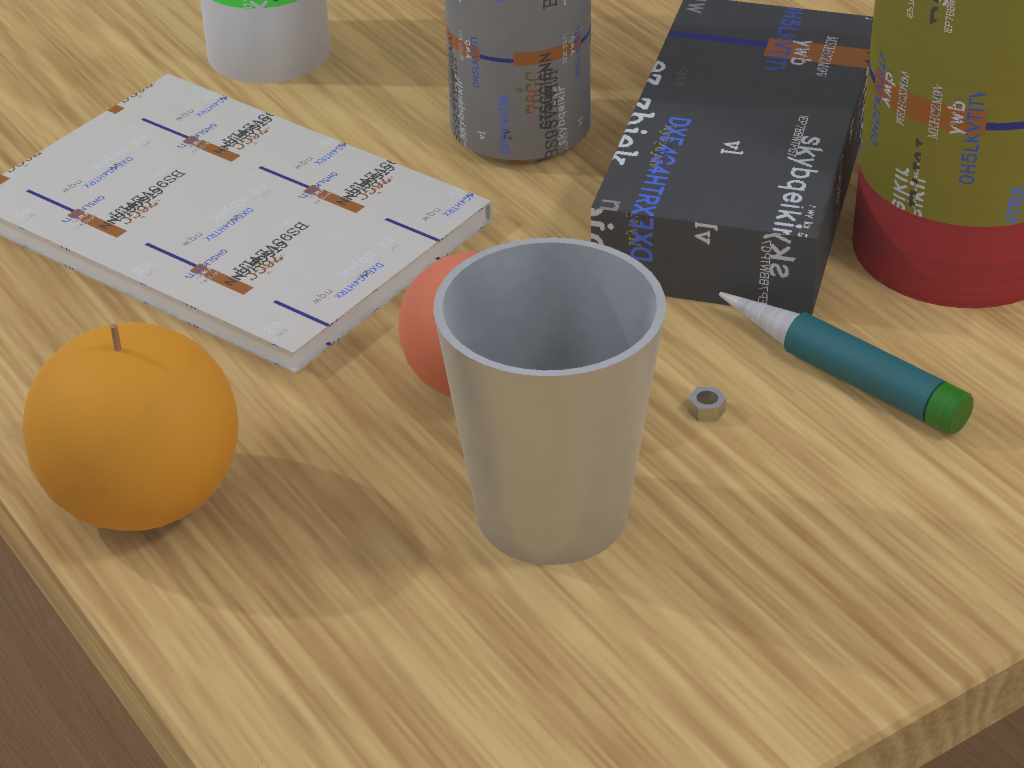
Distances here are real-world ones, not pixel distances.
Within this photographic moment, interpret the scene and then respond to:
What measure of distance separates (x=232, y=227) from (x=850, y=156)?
26.7cm

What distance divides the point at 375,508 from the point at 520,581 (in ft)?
0.215

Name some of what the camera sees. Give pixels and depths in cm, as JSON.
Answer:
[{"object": "box", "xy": [740, 152], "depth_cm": 87.5}, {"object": "cup", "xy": [550, 422], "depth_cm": 69.0}]

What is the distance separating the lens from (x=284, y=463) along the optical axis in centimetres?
78.8

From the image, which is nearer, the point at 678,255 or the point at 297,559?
the point at 297,559

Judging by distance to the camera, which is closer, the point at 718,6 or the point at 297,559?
the point at 297,559

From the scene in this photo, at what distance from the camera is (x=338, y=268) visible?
86.7 centimetres

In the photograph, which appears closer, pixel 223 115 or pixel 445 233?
pixel 445 233

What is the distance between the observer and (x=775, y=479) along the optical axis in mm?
775

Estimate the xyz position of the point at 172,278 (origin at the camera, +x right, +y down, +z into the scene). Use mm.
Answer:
(-139, -43, 864)

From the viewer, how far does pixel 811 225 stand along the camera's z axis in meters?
0.833

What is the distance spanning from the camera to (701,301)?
33.93 inches

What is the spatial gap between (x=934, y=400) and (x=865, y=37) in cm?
22.9

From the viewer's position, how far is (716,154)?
875 mm

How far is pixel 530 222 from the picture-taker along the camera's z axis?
909mm

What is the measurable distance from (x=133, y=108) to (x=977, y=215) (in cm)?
38.9

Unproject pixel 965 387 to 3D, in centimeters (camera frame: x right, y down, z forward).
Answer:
(17.5, 0.1, 81.5)

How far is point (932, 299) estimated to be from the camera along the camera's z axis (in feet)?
2.808
